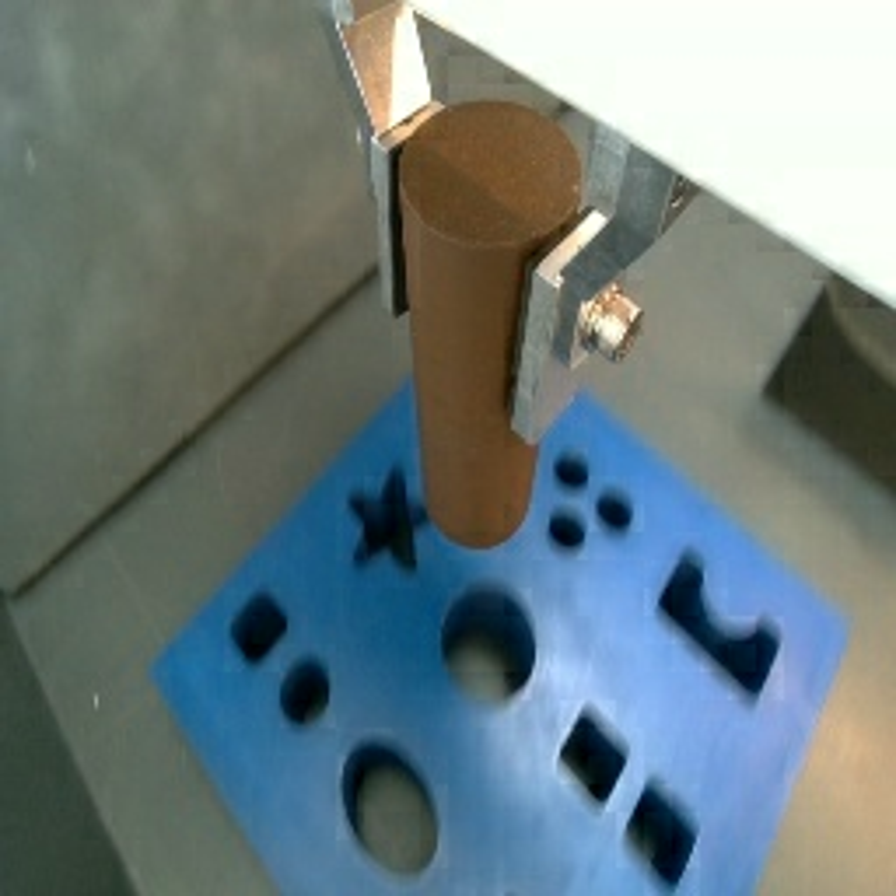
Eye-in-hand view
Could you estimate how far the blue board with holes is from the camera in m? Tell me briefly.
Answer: I'd estimate 0.238m.
